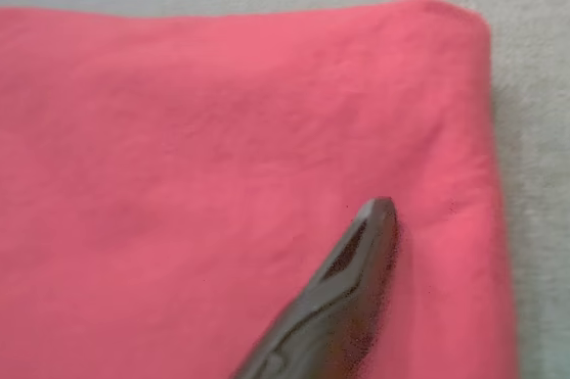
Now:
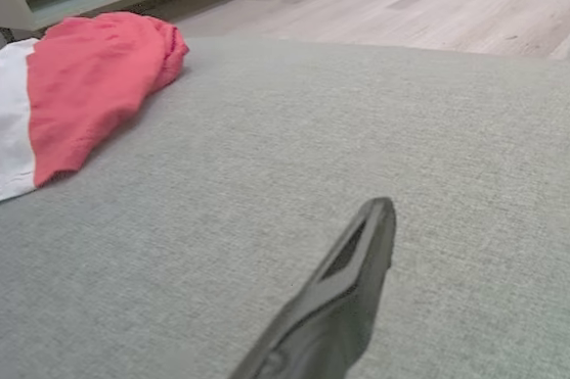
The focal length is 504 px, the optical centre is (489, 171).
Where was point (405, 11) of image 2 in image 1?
out of view
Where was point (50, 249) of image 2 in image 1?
out of view
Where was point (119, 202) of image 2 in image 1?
out of view
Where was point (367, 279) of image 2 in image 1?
on the gripper
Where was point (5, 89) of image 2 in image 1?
out of view
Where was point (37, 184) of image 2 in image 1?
out of view
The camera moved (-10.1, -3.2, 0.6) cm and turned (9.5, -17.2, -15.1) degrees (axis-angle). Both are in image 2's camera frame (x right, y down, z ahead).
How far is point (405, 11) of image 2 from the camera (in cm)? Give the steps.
Same point in image 1: out of view, so can't triangulate
Depth by eye ≈ 172.5 cm
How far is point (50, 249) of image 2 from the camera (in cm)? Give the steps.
Same point in image 1: out of view, so can't triangulate
Depth by eye ≈ 21.9 cm
